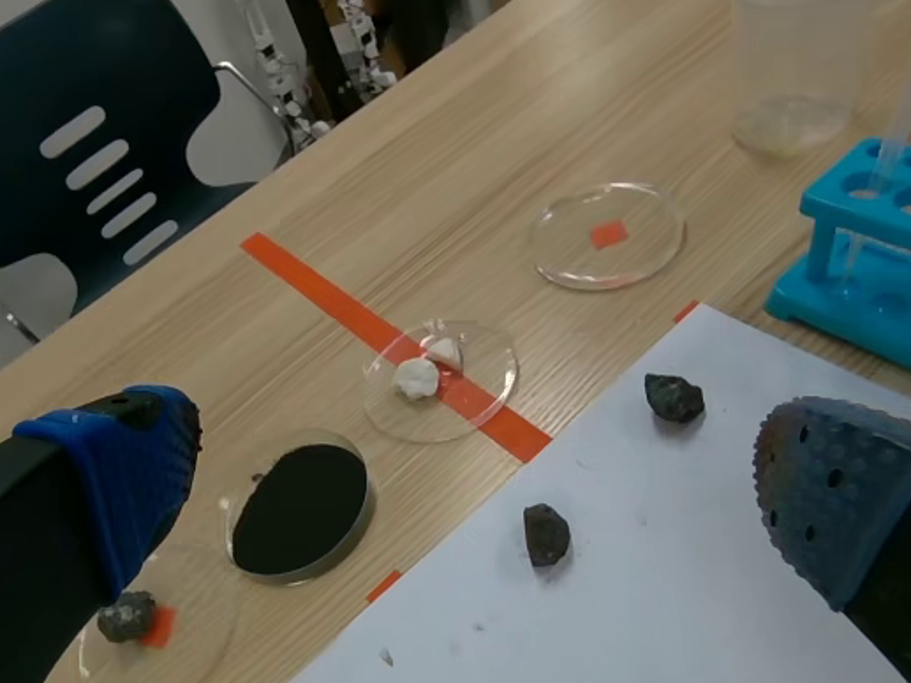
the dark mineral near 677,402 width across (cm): 2.6
